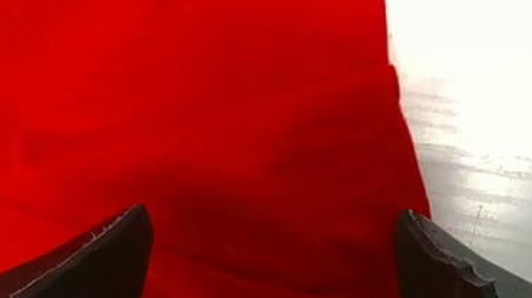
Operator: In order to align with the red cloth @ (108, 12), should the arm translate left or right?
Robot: left
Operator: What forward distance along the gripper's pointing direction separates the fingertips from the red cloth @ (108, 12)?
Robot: 6.0 cm
